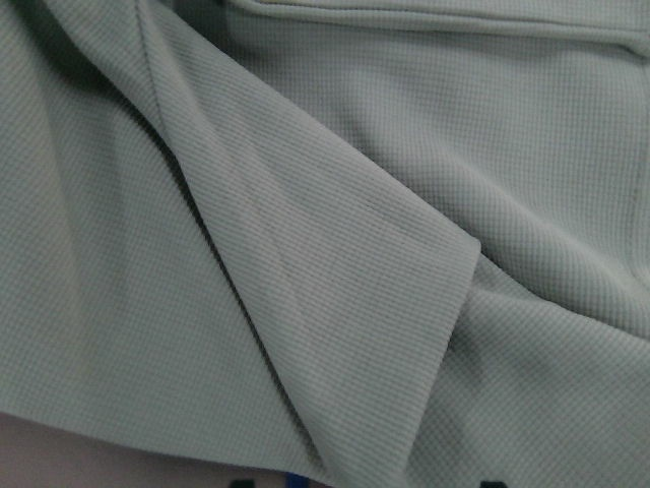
depth to the spot at (188,207) = 18.3 centimeters
the spot at (557,257) depth (from camera) = 18.5 centimeters
point-to-point distance the spot at (382,15)–the spot at (423,156) = 6.2 centimeters
the spot at (509,255) range from camera = 18.7 centimeters
the spot at (382,15) depth = 19.8 centimeters
